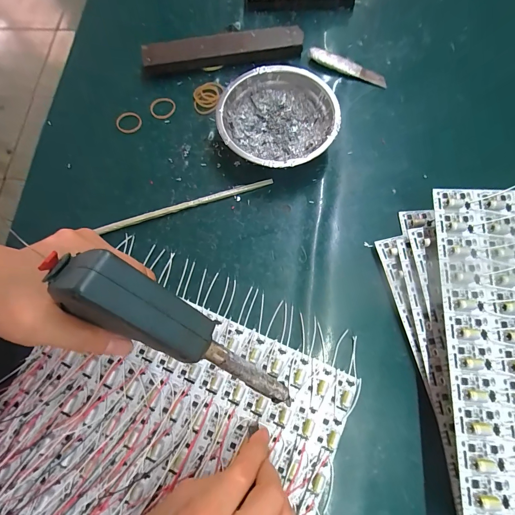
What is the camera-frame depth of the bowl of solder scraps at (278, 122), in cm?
33.3
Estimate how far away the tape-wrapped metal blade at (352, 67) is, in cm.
37.5
